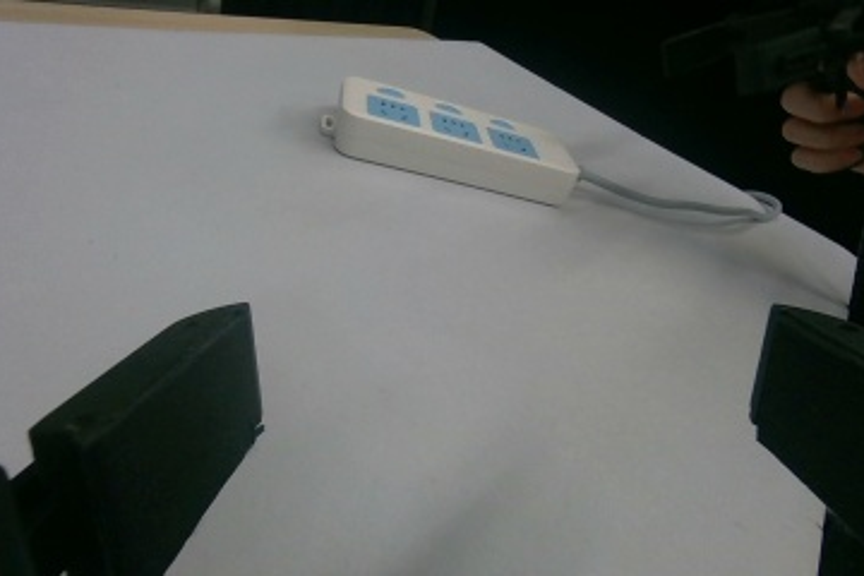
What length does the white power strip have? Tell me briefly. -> About 6.4 inches.
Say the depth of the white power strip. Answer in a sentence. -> I'd estimate 12.5 inches.
